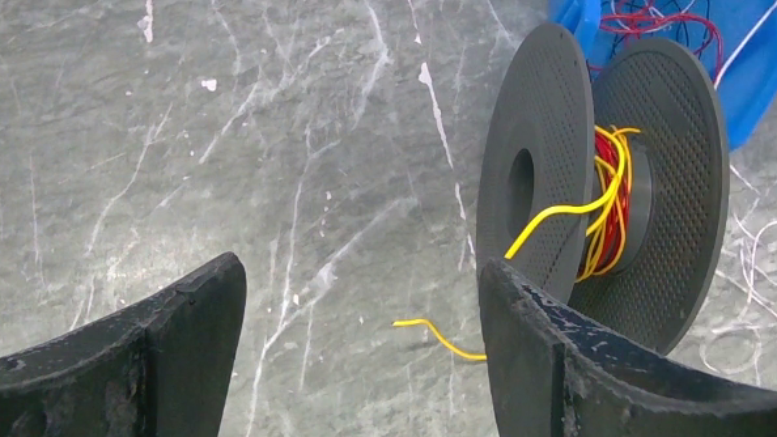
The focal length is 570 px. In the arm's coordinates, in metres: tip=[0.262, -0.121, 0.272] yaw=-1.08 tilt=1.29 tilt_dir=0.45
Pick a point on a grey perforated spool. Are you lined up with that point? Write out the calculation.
Grey perforated spool: at (538, 166)
Going straight down, the gripper lands at: (328, 370)
Error right in the picture ~ 0.102 m
Error up in the picture ~ 0.091 m
Picture right, in the arm's axes = (cos(yaw), sin(yaw)) = (cos(-1.08), sin(-1.08)) = (0.471, -0.882)
Picture up, in the arm's axes = (-sin(yaw), cos(yaw)) = (0.882, 0.471)
Move = error right * picture right + error up * picture up = 0.102 * (0.471, -0.882) + 0.091 * (0.882, 0.471) = (0.128, -0.047) m
Target = tip + move = (0.262, -0.121) + (0.128, -0.047) = (0.390, -0.168) m
Length of the move = sqrt(0.128**2 + (-0.047)**2) = 0.136 m
Lined up (within 0.02 m)? 0.136 >= 0.02, so no
